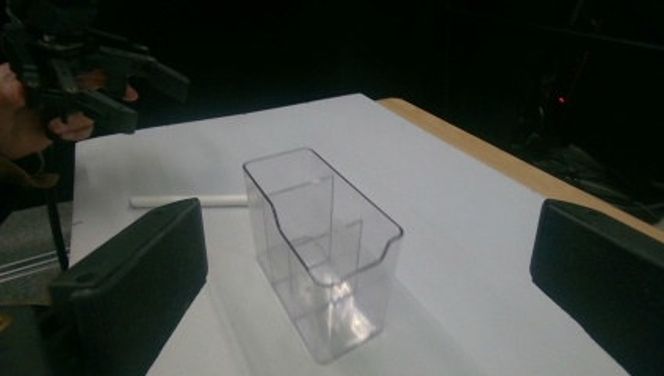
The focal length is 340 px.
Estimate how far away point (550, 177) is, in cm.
51.0
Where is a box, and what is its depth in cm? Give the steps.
Position in the image: (328, 237)
Opposite edges: (277, 154), (378, 331)
Span in pixels = √((378 - 277)² + (331 - 154)²) = 204 px
Real span ≈ 16.0 cm
Distance = focal length · real span / span in pixels = 340 · 16.0 / 204 = 26.7 cm
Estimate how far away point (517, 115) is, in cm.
197.9
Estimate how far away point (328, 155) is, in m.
0.50
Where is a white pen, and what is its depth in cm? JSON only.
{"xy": [224, 199], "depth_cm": 38.2}
